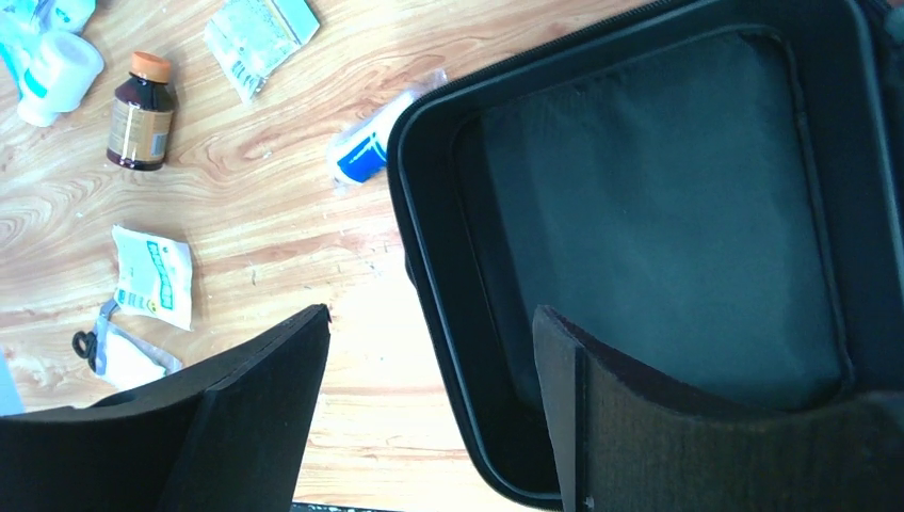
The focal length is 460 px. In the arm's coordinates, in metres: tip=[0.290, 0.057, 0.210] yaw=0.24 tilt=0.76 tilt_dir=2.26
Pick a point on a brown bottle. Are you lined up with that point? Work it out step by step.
Brown bottle: at (142, 104)
Where the gripper would land, going straight down: (543, 233)
Offset right in the image ≈ -0.343 m
Offset up in the image ≈ 0.097 m
Image right, in the arm's axes = (cos(yaw), sin(yaw)) = (cos(0.24), sin(0.24)) = (0.971, 0.238)
Image up, in the arm's axes = (-sin(yaw), cos(yaw)) = (-0.238, 0.971)
Move = offset right · image right + offset up · image up = -0.343 · (0.971, 0.238) + 0.097 · (-0.238, 0.971) = (-0.356, 0.013) m
Goal = tip + move = (0.290, 0.057) + (-0.356, 0.013) = (-0.066, 0.070) m
Length of the move = √((-0.356)² + 0.013²) = 0.356 m
Lined up (within 0.02 m)? 0.356 ≥ 0.02, so no
